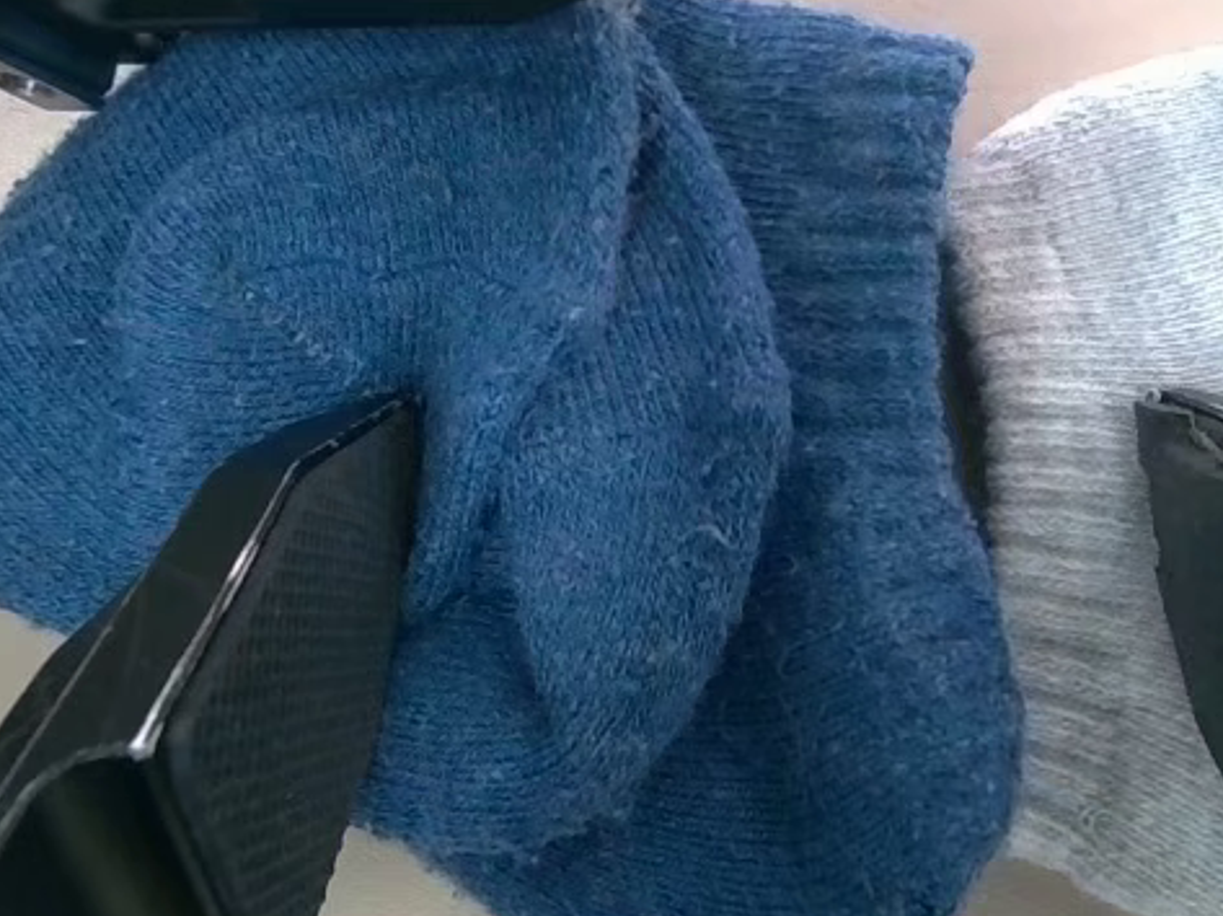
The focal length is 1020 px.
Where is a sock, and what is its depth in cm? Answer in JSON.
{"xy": [701, 658], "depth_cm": 8.4}
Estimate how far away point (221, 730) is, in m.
0.061
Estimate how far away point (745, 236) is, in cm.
9.8
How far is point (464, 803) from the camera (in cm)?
8.4
